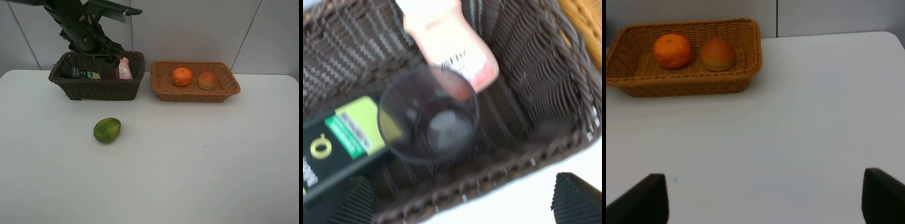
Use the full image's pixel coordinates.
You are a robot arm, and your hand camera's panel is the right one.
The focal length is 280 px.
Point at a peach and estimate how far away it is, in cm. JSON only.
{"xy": [718, 54], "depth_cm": 54.4}
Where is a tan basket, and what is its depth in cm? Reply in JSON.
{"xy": [756, 46], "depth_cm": 54.1}
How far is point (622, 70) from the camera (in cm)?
55.9
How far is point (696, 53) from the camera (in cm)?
62.2
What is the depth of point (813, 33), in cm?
66.7
